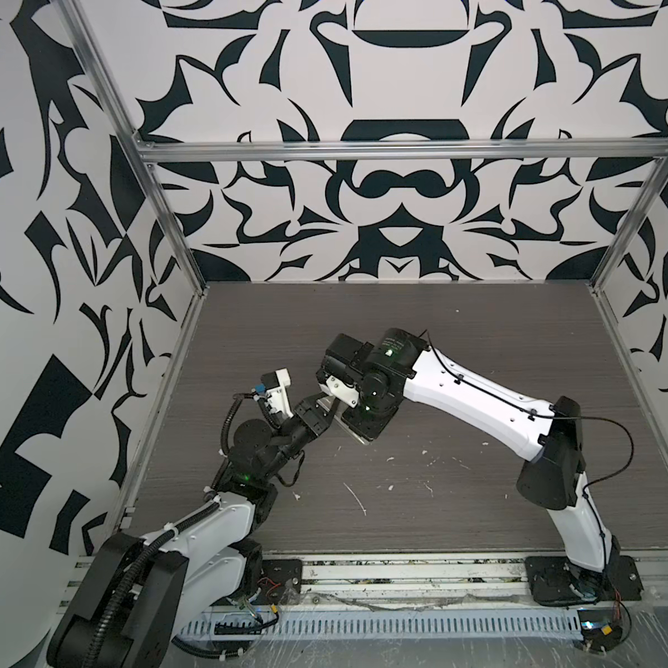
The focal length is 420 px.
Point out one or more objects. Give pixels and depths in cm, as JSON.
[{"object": "white slotted cable duct", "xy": [312, 624], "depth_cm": 71.6}, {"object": "small green circuit board", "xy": [600, 629], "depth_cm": 71.7}]
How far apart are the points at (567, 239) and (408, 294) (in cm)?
46.3
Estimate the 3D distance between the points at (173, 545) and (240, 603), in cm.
29.5
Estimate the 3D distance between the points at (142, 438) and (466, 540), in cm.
75.4
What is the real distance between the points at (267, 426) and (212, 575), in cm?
20.6
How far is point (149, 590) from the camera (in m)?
0.46
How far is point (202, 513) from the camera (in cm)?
54.1
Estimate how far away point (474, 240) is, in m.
1.16
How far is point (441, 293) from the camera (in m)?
1.25
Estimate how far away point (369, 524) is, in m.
0.82
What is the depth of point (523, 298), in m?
1.24
